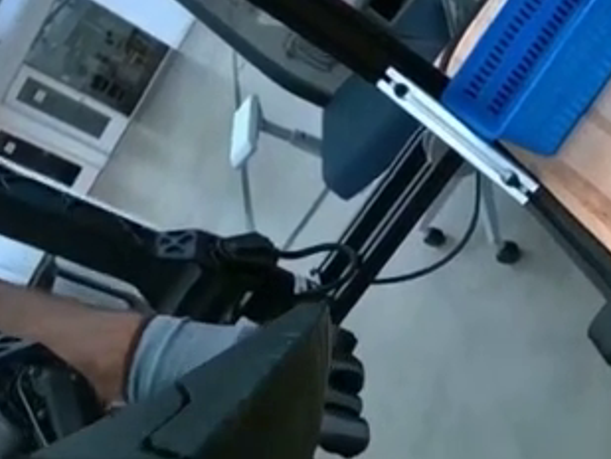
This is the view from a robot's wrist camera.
Query: Checking: how far is the spot at 443,151 from my camera right now? I need it in centimetres.
Result: About 55 cm.
Query: From the spot at 534,406, how far is the spot at 608,171? I need it in centimetres.
Result: About 117 cm.
Query: Would you say the spot at 608,171 is behind the spot at 178,91, depth-wise, from the camera's view? (Y/N)
Result: N.
Query: Compute the depth of the spot at 564,279 in camera coordinates. I need it in centimetres.
Result: About 151 cm.
Query: Tell me how far into the scene the spot at 131,438 sits, measured from the camera. I need it in centimetres.
Result: About 7 cm.
